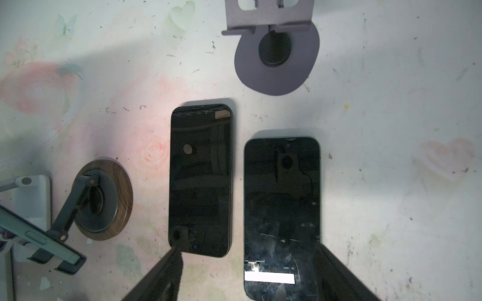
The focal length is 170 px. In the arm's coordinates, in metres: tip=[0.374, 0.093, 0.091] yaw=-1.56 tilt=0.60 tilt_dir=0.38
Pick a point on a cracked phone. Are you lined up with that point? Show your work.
Cracked phone: pixel (199, 180)
Spot straight below the gripper: (261, 219)
Offset right in the picture ≈ -0.066 m
Offset up in the picture ≈ 0.034 m
Picture right, in the arm's axes = (cos(yaw), sin(yaw)) = (cos(-1.56), sin(-1.56)) = (0.011, -1.000)
Picture up, in the arm's axes = (-sin(yaw), cos(yaw)) = (1.000, 0.011)
Move = offset right · picture right + offset up · picture up = -0.066 · (0.011, -1.000) + 0.034 · (1.000, 0.011) = (0.033, 0.066) m
Goal = tip + move = (0.374, 0.093) + (0.033, 0.066) = (0.407, 0.159) m
Distance to move = √(0.033² + 0.066²) = 0.074 m
Lined up (within 0.02 m)? 0.074 ≥ 0.02, so no
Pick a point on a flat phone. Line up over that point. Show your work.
Flat phone: pixel (282, 198)
Spot straight below the gripper: (261, 219)
Offset right in the picture ≈ 0.020 m
Offset up in the picture ≈ 0.020 m
Picture right, in the arm's axes = (cos(yaw), sin(yaw)) = (cos(-1.56), sin(-1.56)) = (0.011, -1.000)
Picture up, in the arm's axes = (-sin(yaw), cos(yaw)) = (1.000, 0.011)
Move = offset right · picture right + offset up · picture up = 0.020 · (0.011, -1.000) + 0.020 · (1.000, 0.011) = (0.020, -0.020) m
Goal = tip + move = (0.374, 0.093) + (0.020, -0.020) = (0.394, 0.073) m
Distance to move = √(0.020² + (-0.020)²) = 0.028 m
Lined up already (within 0.02 m)? 0.028 ≥ 0.02, so no
